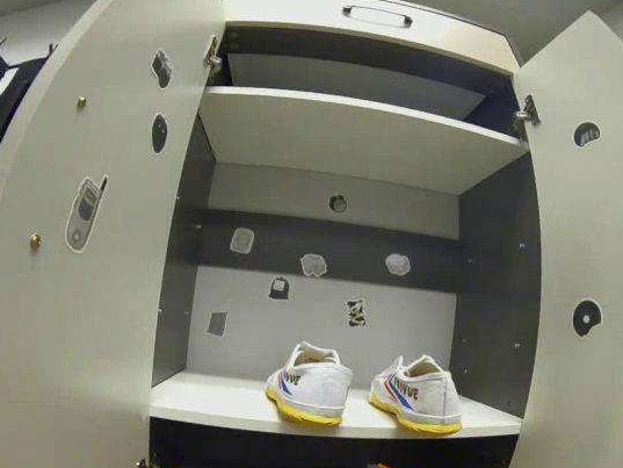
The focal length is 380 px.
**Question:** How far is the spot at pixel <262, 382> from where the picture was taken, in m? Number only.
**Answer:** 0.573

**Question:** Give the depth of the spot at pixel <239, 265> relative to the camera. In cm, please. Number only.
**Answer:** 65.5

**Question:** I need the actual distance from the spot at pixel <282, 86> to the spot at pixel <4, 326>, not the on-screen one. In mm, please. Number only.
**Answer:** 704

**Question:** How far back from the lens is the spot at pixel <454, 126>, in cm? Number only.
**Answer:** 48.7

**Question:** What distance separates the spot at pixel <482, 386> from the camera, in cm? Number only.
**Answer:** 51.5

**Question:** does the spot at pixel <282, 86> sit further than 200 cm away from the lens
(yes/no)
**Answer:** No

